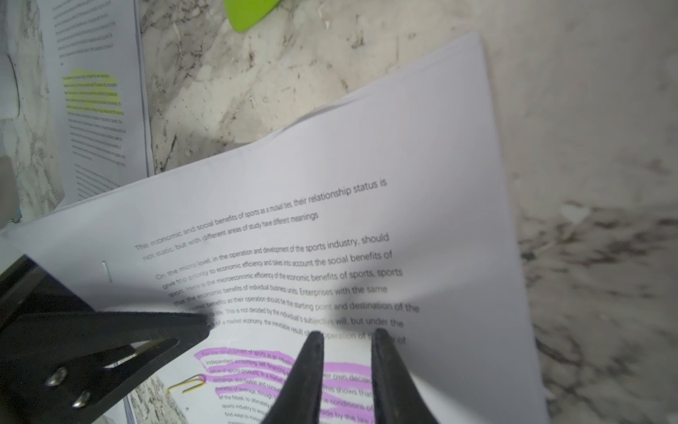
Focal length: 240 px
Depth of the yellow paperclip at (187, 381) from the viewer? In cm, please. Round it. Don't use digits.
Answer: eighteen centimetres
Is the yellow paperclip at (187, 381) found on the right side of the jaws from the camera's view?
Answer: no
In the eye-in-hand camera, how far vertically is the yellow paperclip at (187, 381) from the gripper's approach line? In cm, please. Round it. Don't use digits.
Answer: eleven centimetres down
